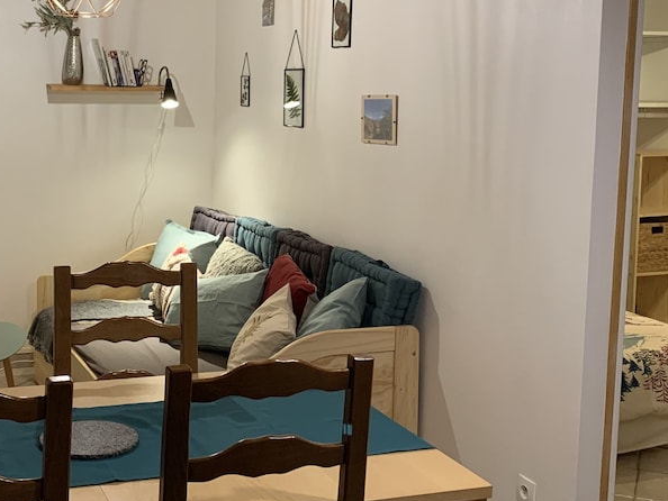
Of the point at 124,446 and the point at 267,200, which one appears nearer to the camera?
the point at 124,446

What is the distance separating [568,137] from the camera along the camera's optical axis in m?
3.11

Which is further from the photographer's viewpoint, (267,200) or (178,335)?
(267,200)

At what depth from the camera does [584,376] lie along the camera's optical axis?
3.12 m

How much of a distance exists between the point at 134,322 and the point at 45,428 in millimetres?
1184

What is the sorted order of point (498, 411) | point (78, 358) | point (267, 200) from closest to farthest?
point (498, 411), point (78, 358), point (267, 200)

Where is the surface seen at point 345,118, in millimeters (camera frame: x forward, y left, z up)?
(4399, -49, 582)

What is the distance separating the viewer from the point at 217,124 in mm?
5975

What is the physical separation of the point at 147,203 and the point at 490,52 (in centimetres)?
300

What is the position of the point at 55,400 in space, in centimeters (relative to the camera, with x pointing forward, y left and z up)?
(166, 47, -26)

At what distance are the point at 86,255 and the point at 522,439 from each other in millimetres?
3208

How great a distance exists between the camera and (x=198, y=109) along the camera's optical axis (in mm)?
5971

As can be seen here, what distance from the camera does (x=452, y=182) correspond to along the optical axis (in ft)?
12.1

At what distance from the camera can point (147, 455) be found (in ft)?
7.13

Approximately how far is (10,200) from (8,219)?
0.11 m

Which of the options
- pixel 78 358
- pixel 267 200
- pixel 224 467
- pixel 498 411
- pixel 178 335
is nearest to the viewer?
pixel 224 467

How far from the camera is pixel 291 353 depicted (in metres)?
3.51

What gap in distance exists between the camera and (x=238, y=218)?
5.34 m

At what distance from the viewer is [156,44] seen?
5767 mm

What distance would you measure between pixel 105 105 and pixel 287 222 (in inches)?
57.8

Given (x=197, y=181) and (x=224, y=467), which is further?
(x=197, y=181)

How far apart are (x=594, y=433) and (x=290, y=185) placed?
88.5 inches

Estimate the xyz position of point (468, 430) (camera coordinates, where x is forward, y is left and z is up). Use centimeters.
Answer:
(368, -47, -64)
